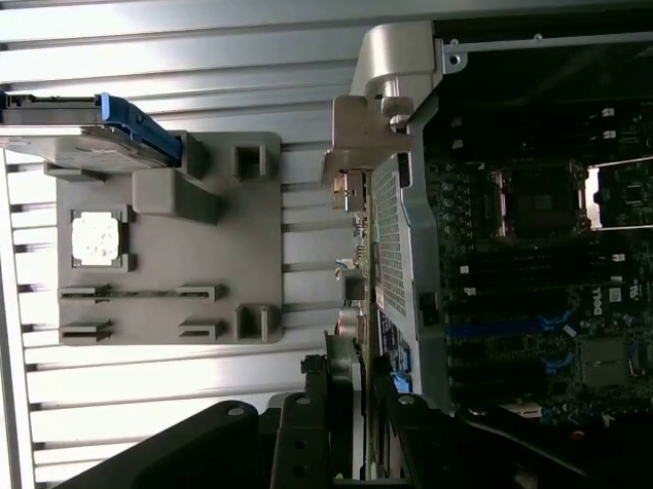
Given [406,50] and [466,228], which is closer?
[406,50]

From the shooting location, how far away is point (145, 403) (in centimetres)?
40.1

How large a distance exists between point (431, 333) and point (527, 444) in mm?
151

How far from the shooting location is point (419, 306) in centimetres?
23.6

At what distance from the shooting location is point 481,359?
388 millimetres

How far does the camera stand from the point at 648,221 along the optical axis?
38.9cm

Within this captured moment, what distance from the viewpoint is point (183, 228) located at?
0.39 meters

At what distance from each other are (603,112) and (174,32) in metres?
0.42

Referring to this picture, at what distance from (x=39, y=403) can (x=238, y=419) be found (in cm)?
42.5

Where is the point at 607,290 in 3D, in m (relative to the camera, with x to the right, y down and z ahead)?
(0.273, 0.044, 0.390)

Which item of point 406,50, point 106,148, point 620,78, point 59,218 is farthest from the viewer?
point 59,218

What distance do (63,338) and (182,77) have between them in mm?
274

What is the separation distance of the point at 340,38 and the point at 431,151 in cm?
14.4

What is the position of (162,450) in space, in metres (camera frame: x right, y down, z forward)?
(-0.034, 0.043, 0.082)

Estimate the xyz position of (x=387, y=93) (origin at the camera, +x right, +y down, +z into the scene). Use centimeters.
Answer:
(3.6, -9.0, 24.3)

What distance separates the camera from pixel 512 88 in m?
0.34

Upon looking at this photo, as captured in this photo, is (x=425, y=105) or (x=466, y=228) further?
(x=466, y=228)

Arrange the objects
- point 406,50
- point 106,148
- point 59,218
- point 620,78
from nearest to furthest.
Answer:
point 406,50
point 106,148
point 620,78
point 59,218

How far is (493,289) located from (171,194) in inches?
11.45

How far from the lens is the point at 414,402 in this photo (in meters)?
0.11

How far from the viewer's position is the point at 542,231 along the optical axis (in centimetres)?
38.5

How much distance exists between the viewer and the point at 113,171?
1.218 ft
